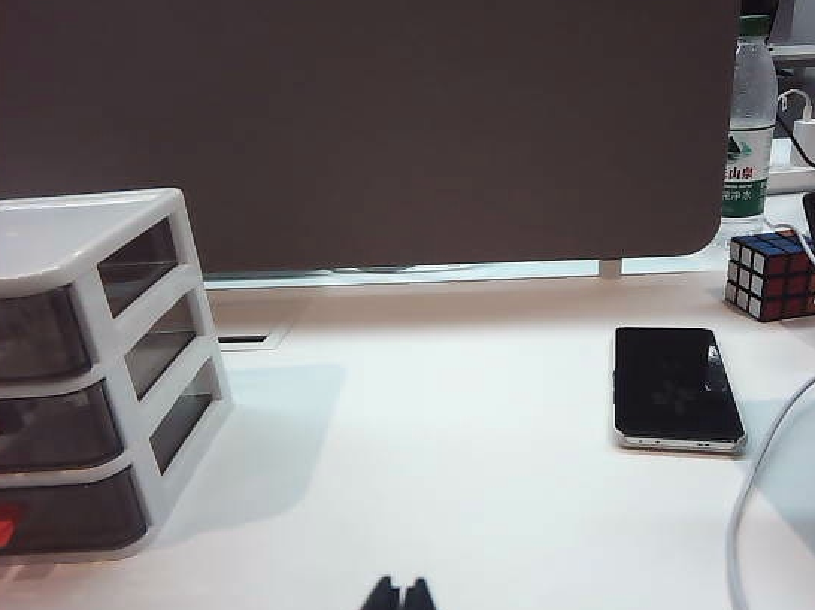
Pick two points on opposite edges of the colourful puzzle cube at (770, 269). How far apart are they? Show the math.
Actual span ~ 7.4 cm
Edges: (766, 232), (777, 319)
Span in the image = sqrt((777 - 766)**2 + (319 - 232)**2) = 88 px
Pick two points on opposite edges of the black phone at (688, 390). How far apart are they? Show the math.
Actual span ~ 7.6 cm
Edges: (614, 390), (732, 390)
Span in the image = 732 - 614 = 118 px
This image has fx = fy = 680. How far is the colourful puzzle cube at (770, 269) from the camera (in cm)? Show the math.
Depth = focal length * actual span / span in the image = 680 * 7.4 / 88 = 57.2 cm
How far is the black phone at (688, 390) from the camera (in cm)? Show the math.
Depth = focal length * actual span / span in the image = 680 * 7.6 / 118 = 43.8 cm
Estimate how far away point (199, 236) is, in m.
0.676
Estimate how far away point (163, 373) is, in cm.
40.3
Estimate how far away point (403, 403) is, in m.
0.485
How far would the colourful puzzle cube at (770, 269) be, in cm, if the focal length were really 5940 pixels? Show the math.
Depth = focal length * actual span / span in the image = 5940 * 7.4 / 88 = 499.5 cm
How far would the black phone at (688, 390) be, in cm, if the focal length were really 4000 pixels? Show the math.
Depth = focal length * actual span / span in the image = 4000 * 7.6 / 118 = 257.6 cm
